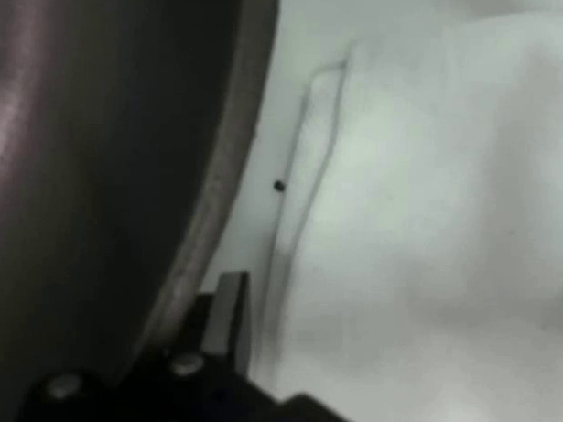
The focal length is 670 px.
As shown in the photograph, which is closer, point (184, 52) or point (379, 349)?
point (184, 52)

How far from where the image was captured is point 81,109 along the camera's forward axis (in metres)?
0.157

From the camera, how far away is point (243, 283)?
146 mm

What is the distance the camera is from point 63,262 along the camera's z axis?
0.497 ft

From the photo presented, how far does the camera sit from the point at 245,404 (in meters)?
0.103

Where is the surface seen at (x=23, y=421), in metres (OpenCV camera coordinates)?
(-0.037, 0.030, 0.097)

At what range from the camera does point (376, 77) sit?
0.586 feet

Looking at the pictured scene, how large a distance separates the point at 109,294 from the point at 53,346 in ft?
0.059

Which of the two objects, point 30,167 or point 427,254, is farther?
point 427,254

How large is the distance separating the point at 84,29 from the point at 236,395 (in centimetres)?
9.5

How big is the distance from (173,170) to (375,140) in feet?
0.217

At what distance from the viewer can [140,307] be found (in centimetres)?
12.7

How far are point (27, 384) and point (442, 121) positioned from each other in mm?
123

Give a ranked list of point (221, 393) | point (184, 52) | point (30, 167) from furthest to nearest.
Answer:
point (30, 167)
point (184, 52)
point (221, 393)

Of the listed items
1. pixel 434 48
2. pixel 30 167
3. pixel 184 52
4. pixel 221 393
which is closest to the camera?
pixel 221 393

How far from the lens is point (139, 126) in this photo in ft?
0.483

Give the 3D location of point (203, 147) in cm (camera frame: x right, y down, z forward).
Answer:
(-1.5, -1.2, 12.9)

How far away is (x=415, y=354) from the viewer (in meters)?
0.196

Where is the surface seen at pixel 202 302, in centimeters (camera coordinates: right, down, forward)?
(-1.6, 1.9, 14.1)

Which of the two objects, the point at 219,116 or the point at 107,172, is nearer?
the point at 219,116

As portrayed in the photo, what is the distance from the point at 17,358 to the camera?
0.147m

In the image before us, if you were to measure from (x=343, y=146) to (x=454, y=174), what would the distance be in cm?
3.4

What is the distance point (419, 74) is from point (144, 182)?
0.083 metres
